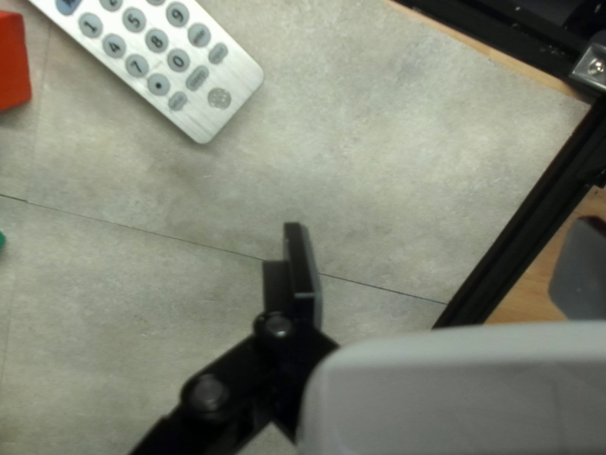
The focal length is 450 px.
1. Guess how far the point at (564, 56) is from the lens.
[1] 16.8 cm
[2] 25.6 cm
[2] 25.6 cm
2. Guess how far the point at (119, 182) is from the lens.
[1] 44.7 cm
[2] 24.9 cm
[2] 24.9 cm
3. Guess how far the point at (239, 309) is from the lens.
[1] 65.8 cm
[2] 31.5 cm
[2] 31.5 cm
4. Guess how far the point at (378, 255) is from the lens.
[1] 31.1 cm
[2] 57.9 cm
[3] 16.7 cm
[1] 31.1 cm
5. Guess how far the point at (140, 127) is from the lens.
[1] 23.6 cm
[2] 11.6 cm
[3] 97.8 cm
[4] 48.0 cm
[1] 23.6 cm
